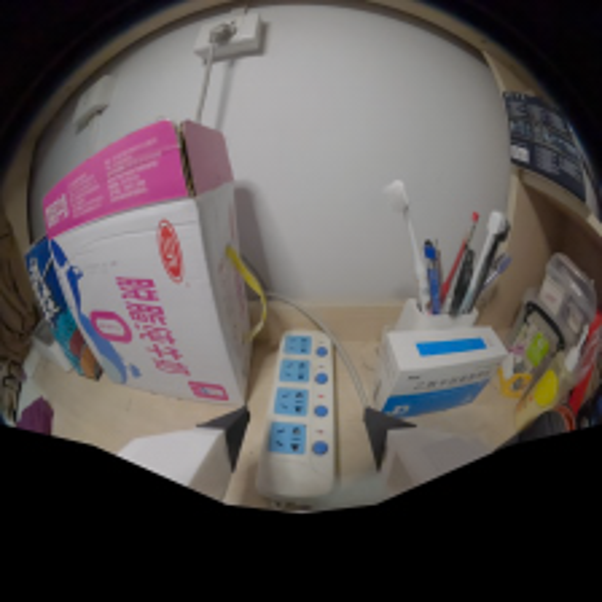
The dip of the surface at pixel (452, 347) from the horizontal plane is 6 degrees.
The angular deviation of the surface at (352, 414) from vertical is 90 degrees.
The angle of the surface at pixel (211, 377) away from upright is 1 degree.
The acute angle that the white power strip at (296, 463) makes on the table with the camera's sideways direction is 87 degrees.
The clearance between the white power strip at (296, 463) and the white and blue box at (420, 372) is 44 mm.
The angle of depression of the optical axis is 35 degrees.
